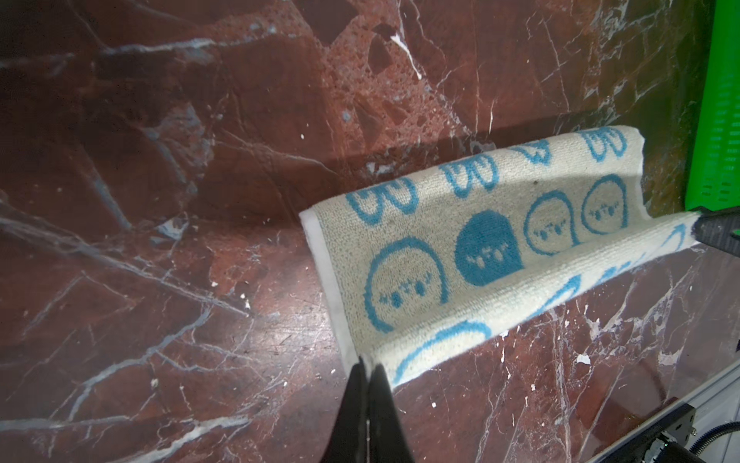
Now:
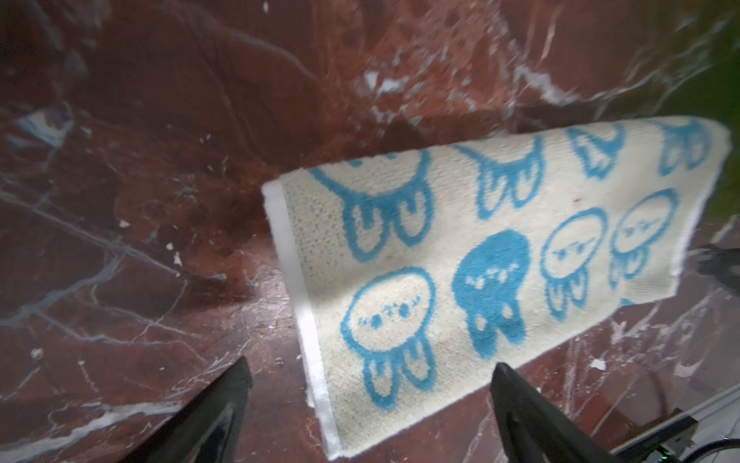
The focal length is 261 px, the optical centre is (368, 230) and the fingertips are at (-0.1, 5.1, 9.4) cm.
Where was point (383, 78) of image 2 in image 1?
[379, 165]
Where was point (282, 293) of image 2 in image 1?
[318, 321]
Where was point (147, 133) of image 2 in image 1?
[231, 223]
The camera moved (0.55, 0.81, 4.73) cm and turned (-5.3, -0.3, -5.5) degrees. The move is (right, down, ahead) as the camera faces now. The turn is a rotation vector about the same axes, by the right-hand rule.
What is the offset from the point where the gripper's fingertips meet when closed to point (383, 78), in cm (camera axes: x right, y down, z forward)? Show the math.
Same point in image 1: (379, 165)
Lens distortion: small
Without the rotation = (379, 165) rotated by (5.3, 0.3, 5.5) degrees = (388, 140)
Parallax in y = 140 − 78 = 62 px
Pixels from centre = 140 − 230 = -90 px
Depth = (focal length × move down − pixels from centre × move ahead) ÷ parallax = (261 × 0.81 − (-90) × 4.73) ÷ 62 = (211.41 − (-425.7)) ÷ 62 = 637.11 ÷ 62 = 10.3 cm
Right of the camera ≈ 0.6 cm
Down from the camera ≈ -5.6 cm
From the fingertips = (right, down, depth) − fingertips = (0.6, -5.6, 10.3) − (-0.1, 5.1, 9.4) = (0.7, -10.7, 0.9) cm
Between the fingers? no
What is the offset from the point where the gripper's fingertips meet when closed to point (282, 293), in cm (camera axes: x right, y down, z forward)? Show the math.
Same point in image 1: (318, 321)
Lens distortion: small
Without the rotation = (318, 321) rotated by (5.3, 0.3, 5.5) degrees = (314, 290)
Parallax in x = 314 − 282 = 32 px
Pixels from centre = 314 − 368 = -54 px
Depth = (focal length × move right − pixels from centre × move ahead) ÷ parallax = (261 × 0.55 − (-54) × 4.73) ÷ 32 = (143.55 − (-255.42)) ÷ 32 = 398.97 ÷ 32 = 12.5 cm
Right of the camera ≈ -4.2 cm
Down from the camera ≈ 2.8 cm
From the fingertips = (right, down, depth) − fingertips = (-4.2, 2.8, 12.5) − (-0.1, 5.1, 9.4) = (-4.1, -2.3, 3.1) cm
Between the fingers? no
